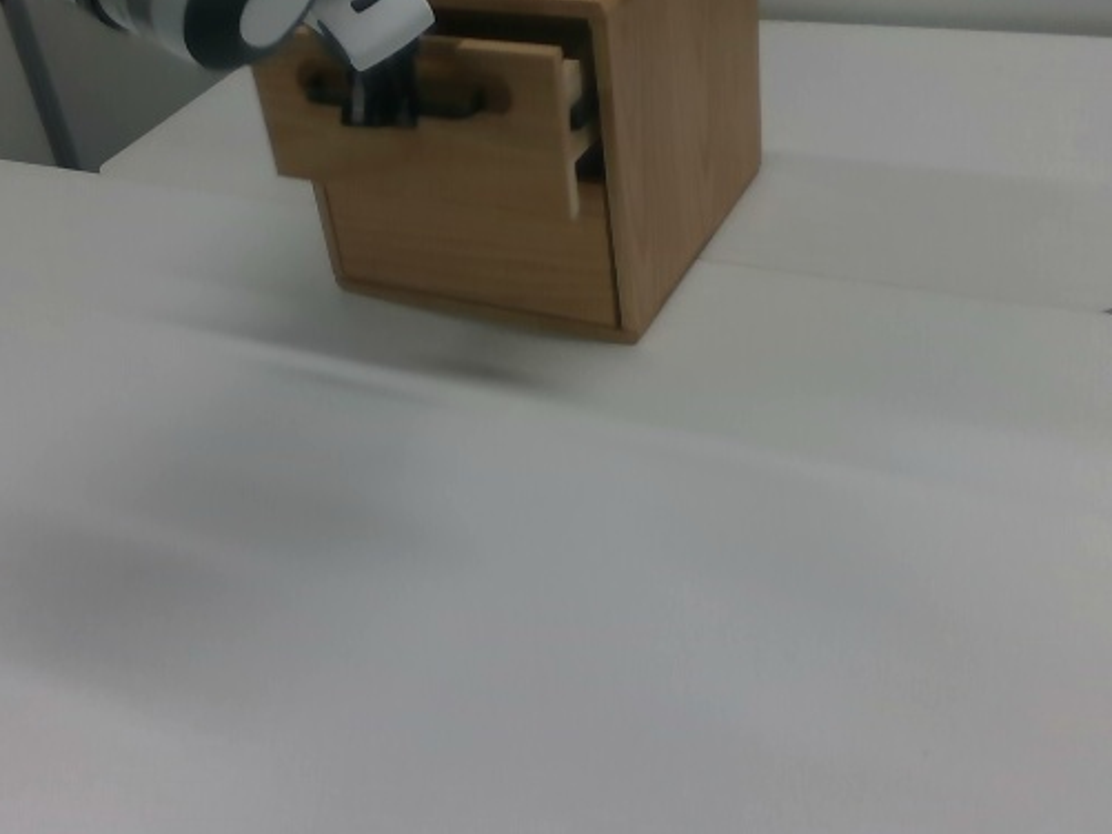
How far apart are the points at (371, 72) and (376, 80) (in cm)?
1.1
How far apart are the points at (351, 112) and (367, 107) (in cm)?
1.2
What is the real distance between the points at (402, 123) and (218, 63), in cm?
27.3
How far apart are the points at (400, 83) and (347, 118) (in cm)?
5.6
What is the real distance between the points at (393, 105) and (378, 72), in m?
0.05
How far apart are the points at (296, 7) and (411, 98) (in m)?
0.27
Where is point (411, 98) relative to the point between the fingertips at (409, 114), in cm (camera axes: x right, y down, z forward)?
0.3, -1.1, -1.0
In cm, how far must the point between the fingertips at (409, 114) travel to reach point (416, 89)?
2.8
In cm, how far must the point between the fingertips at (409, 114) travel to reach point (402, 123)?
2.9
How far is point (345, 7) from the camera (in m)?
0.87
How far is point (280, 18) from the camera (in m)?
0.81
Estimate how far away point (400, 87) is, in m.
1.02
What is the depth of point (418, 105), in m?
1.09
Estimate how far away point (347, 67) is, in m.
0.97
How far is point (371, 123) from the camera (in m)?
0.98
